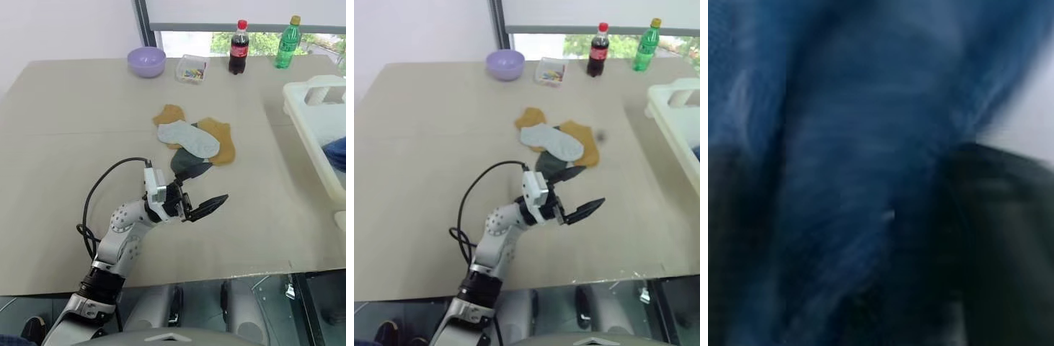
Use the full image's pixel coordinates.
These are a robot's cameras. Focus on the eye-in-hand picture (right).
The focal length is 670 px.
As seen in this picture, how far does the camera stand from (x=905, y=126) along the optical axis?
0.277 ft

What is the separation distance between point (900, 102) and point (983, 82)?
17 millimetres

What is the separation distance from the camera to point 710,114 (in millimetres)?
114

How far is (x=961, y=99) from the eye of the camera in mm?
90

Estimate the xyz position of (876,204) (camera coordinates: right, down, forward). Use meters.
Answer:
(-0.001, 0.004, 0.082)

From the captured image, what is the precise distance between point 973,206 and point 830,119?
2.1 centimetres

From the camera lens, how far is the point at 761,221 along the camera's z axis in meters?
0.085

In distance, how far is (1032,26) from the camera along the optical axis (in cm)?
10.1

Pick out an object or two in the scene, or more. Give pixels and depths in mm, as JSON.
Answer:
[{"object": "blue sock", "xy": [853, 133], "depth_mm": 83}]

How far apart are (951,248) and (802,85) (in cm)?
2.9

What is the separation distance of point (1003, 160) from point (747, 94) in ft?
0.114

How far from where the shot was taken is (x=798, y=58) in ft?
0.311

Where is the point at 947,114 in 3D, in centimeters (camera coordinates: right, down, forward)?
(0.8, -0.8, 8.7)

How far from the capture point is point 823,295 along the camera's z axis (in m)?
0.083

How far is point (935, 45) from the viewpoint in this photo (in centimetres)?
8.8
